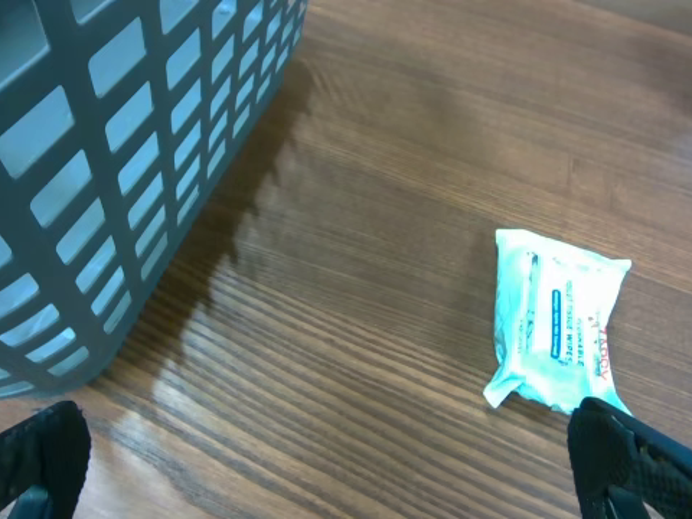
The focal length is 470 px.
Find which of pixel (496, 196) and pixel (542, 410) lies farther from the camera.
pixel (496, 196)

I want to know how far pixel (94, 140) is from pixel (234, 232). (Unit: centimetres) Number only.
17.0

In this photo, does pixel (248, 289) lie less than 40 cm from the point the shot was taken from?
yes

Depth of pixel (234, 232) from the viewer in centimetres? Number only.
30.9

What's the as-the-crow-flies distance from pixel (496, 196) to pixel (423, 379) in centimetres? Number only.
16.4

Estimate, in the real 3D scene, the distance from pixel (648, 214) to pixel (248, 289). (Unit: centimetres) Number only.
31.8

